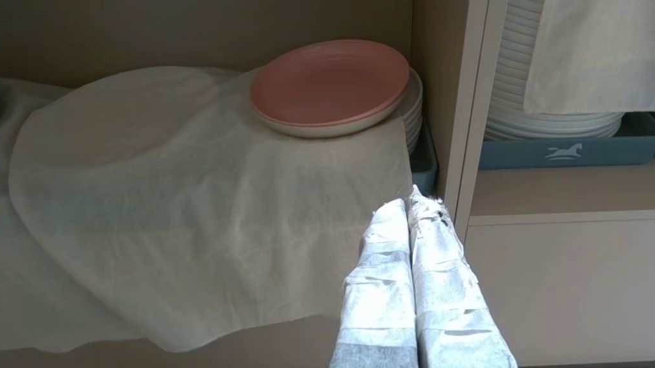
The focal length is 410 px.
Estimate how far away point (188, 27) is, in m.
0.63
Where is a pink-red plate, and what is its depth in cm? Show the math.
Pixel: (336, 82)
Edges: (251, 90), (409, 77)
Size in the image = sqrt((409 - 251)^2 + (90 - 77)^2) = 159 px
Actual size: about 19.1 cm
Distance from the camera = focal length * actual size / size in the image = 410 * 19.1 / 159 = 49.3 cm
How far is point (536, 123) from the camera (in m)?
0.48
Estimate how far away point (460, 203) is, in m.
0.44
